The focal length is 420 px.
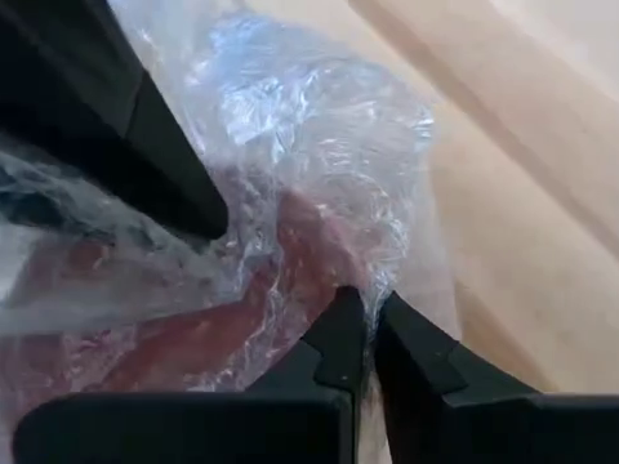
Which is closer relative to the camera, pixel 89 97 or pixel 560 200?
pixel 89 97

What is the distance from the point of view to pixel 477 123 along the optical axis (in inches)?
7.33

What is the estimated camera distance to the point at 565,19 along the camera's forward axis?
0.587 feet

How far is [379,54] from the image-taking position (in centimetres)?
21.1

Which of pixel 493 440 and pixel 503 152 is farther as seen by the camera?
pixel 503 152

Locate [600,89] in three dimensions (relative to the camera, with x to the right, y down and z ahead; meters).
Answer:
(0.122, -0.060, 0.168)

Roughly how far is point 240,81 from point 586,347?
0.16 metres

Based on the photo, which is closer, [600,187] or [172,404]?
[172,404]

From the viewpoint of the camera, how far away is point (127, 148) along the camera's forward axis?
0.08 meters

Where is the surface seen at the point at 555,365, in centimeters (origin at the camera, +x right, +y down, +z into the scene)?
(9.5, 5.2, 15.5)

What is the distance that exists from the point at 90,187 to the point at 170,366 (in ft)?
0.24

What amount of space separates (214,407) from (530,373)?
161 mm

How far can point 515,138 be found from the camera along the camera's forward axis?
0.18m

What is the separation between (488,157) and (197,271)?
0.13 metres

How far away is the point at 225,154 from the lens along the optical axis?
0.457ft

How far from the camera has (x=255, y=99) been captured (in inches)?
5.75

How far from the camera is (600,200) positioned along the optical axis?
0.16 metres
